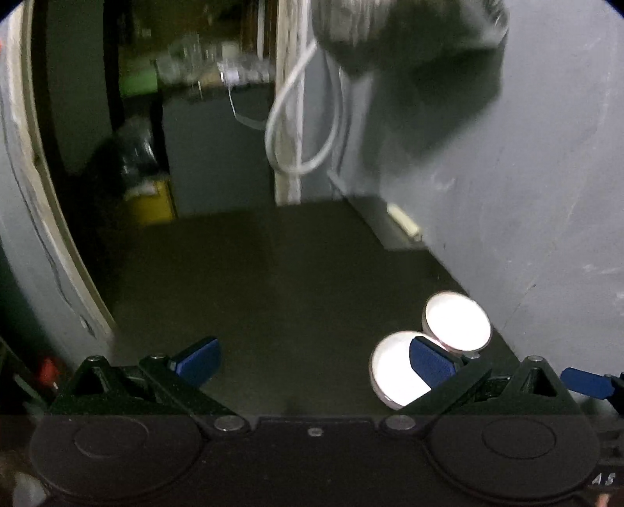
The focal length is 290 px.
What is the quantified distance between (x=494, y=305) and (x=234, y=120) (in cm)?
101.0

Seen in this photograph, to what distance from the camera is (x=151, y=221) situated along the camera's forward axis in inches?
60.00

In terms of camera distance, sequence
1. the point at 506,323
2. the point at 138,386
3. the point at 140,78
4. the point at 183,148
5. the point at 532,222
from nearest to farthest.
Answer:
1. the point at 138,386
2. the point at 532,222
3. the point at 506,323
4. the point at 183,148
5. the point at 140,78

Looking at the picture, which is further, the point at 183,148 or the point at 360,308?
the point at 183,148

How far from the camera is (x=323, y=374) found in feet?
0.96

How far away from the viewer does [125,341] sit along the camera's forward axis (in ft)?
0.97

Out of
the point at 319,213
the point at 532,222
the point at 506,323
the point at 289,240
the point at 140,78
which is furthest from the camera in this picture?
the point at 140,78

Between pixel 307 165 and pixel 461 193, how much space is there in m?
0.41

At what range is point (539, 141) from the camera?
0.23m

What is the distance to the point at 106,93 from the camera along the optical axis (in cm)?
122.4

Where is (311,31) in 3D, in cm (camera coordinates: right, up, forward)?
(-1.0, 56.1, 52.2)

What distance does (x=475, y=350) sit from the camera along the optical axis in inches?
10.88

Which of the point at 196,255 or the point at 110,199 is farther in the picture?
the point at 110,199

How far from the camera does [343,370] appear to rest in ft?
0.97

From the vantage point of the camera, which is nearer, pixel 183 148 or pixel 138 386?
pixel 138 386

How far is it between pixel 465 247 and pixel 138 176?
160.1 centimetres

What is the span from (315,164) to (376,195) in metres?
0.18

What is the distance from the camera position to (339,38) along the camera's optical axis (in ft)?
0.96

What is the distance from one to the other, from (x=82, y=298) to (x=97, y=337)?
0.685ft

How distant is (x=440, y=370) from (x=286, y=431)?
0.08 meters

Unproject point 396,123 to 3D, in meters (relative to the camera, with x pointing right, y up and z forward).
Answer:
(0.149, 0.263, 0.472)

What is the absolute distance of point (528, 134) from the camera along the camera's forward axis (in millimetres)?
237

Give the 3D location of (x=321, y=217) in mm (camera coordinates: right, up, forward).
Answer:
(12, 90, 518)
